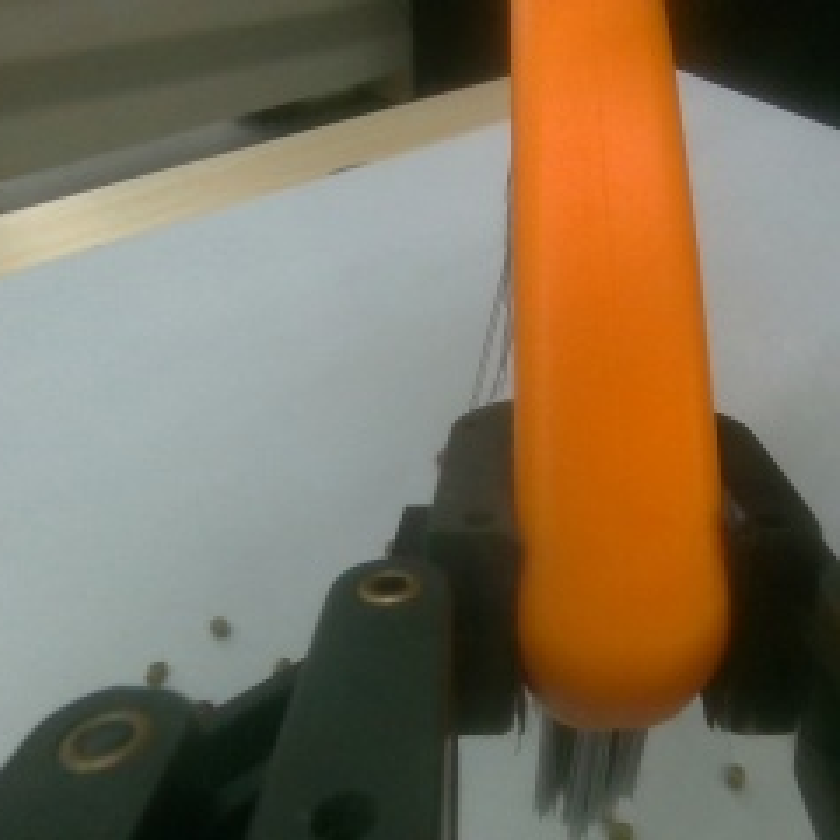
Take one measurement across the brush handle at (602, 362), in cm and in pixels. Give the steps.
Actual span: about 2.1 cm
Edge pixels: (519, 365), (705, 360)
Span in the image = sqrt((705 - 519)^2 + (365 - 360)^2) = 186 px
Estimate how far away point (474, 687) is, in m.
0.078
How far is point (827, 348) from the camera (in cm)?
30.0
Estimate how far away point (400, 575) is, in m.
0.073
